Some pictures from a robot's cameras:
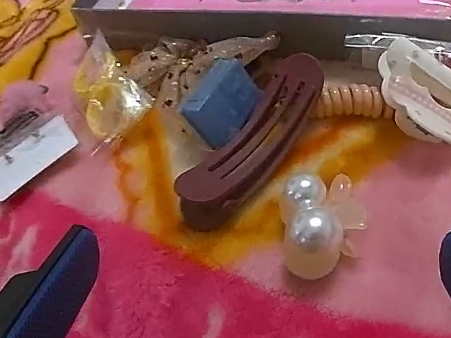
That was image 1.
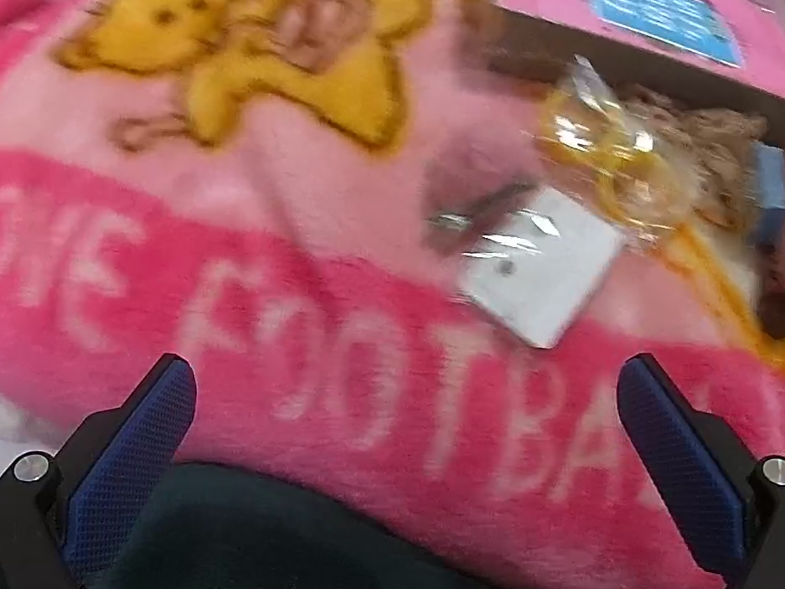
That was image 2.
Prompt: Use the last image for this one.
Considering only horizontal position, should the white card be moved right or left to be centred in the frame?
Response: left

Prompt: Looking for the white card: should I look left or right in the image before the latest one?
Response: left

